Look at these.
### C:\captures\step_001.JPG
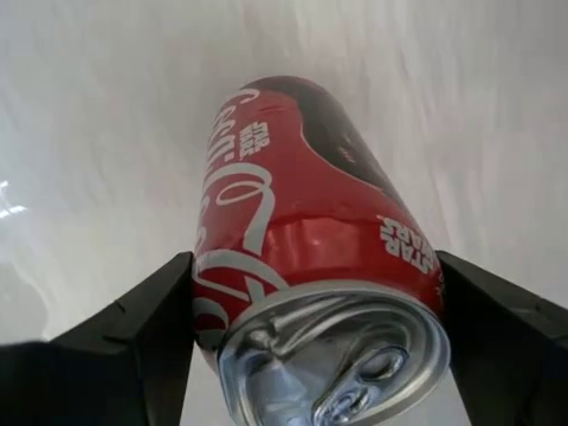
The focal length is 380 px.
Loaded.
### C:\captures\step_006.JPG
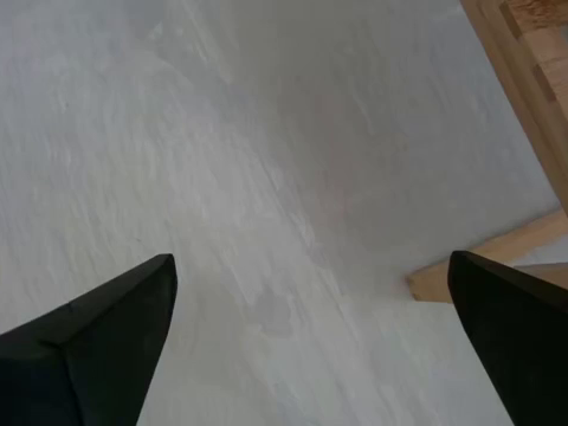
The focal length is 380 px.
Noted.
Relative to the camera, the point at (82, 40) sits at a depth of 28.5 centimeters.
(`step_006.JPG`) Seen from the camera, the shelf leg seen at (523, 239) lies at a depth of 31.7 centimeters.
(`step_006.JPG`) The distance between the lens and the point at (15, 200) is 25.4 centimeters.
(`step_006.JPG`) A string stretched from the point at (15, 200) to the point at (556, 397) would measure 29.9 centimeters.
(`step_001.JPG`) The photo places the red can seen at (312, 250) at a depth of 7.6 centimeters.
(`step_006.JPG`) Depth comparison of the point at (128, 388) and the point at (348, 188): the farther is the point at (348, 188).
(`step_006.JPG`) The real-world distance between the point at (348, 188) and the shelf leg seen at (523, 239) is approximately 15.3 centimeters.
